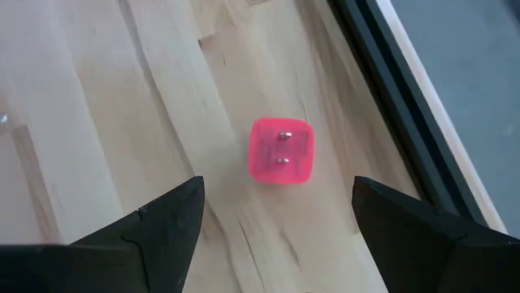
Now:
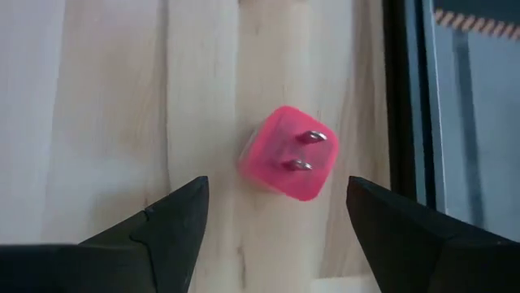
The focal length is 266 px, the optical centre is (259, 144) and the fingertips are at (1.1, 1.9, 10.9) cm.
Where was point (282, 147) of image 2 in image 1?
[269, 150]
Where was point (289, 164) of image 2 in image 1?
[279, 161]
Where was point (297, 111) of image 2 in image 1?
[270, 119]
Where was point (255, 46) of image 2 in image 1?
[228, 75]
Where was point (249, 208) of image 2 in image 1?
[275, 202]
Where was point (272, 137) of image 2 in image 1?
[259, 146]
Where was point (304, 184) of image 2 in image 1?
[296, 171]
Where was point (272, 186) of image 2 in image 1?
[275, 181]
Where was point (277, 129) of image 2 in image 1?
[259, 138]
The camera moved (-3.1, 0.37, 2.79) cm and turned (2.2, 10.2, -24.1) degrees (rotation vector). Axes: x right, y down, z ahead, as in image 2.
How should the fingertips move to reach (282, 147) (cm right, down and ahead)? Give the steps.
Same point in image 1: (269, 150)
Lens distortion: small
Corrected for the turn = (269, 150) rotated by (-2.2, -10.2, 24.1) degrees = (217, 154)
Shift in x = 217 − 282 = -65 px
Pixels from centre = 217 − 259 = -42 px
Depth = (focal length × move right − pixels from centre × move ahead) ÷ shift = (266 × (-3.1) − (-42) × 2.79) ÷ (-65) = (-824.6 − (-117.18)) ÷ (-65) = -707.42 ÷ (-65) = 10.9 cm
Right of the camera = (x − centre x) × depth ÷ focal length = (282 − 259) × 10.9 ÷ 266 = 0.9 cm
Down from the camera = (y − centre y) × depth ÷ focal length = (147 − 144) × 10.9 ÷ 266 = 0.1 cm
From the fingertips = (right, down, depth) − fingertips = (0.9, 0.1, 10.9) − (1.1, 1.9, 10.9) = (-0.2, -1.8, 0.0) cm
Between the fingers? maybe
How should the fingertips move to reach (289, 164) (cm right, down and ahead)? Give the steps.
Same point in image 1: (279, 161)
Lens distortion: small
Corrected for the turn = (279, 161) rotated by (-2.2, -10.2, 24.1) degrees = (222, 168)
Shift in x = 222 − 289 = -67 px
Pixels from centre = 222 − 259 = -37 px
Depth = (focal length × move right − pixels from centre × move ahead) ÷ shift = (266 × (-3.1) − (-37) × 2.79) ÷ (-67) = (-824.6 − (-103.23)) ÷ (-67) = -721.37 ÷ (-67) = 10.8 cm
Right of the camera = (x − centre x) × depth ÷ focal length = (289 − 259) × 10.8 ÷ 266 = 1.2 cm
Down from the camera = (y − centre y) × depth ÷ focal length = (164 − 144) × 10.8 ÷ 266 = 0.8 cm
From the fingertips = (right, down, depth) − fingertips = (1.2, 0.8, 10.8) − (1.1, 1.9, 10.9) = (0.1, -1.1, -0.1) cm
Between the fingers? yes
